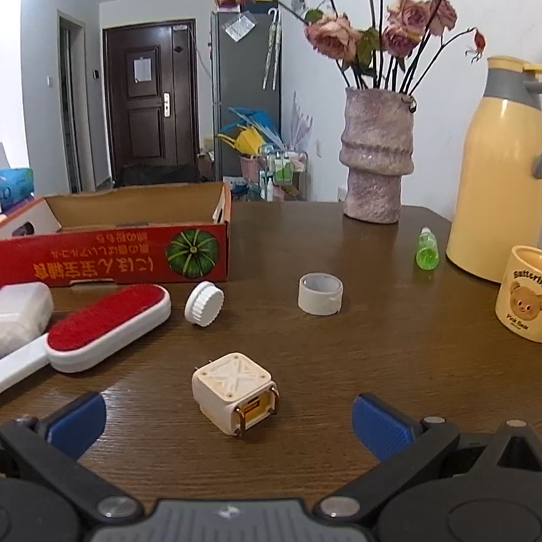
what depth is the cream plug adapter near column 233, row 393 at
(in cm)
It's roughly 23.2 cm from the lens.
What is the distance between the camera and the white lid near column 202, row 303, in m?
It's 0.334 m away.
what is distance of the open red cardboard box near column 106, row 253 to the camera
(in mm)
Roughly 413 mm.
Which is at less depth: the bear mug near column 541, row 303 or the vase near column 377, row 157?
I'd say the bear mug.
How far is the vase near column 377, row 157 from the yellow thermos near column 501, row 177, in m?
Just about 0.236 m.
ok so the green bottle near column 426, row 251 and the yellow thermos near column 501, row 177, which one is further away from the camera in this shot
The green bottle is the more distant one.
